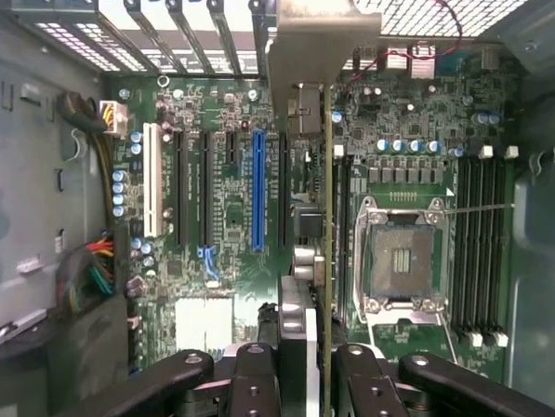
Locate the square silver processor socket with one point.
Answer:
(401, 260)

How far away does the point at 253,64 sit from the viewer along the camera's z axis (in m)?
0.258

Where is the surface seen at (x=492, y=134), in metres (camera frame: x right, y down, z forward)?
(0.172, -0.059, 0.290)

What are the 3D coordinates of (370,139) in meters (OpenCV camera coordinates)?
(0.073, -0.055, 0.289)

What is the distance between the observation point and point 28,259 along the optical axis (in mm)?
202

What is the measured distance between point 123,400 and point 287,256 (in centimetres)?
21.8

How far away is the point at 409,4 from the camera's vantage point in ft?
0.656

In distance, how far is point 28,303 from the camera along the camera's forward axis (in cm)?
20.2

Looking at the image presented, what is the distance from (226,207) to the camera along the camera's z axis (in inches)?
11.45

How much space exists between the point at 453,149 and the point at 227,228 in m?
0.189

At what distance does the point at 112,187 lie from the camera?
29.0 centimetres

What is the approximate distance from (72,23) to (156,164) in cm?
10.9

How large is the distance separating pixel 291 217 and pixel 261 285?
2.36 inches

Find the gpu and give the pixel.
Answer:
[327,260]

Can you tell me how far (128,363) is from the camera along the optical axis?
297 mm

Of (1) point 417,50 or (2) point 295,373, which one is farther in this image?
(1) point 417,50

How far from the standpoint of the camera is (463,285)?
0.974 feet

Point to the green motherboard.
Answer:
(224,232)

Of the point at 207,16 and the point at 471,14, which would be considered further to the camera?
the point at 471,14

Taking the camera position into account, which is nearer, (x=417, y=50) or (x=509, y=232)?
(x=417, y=50)
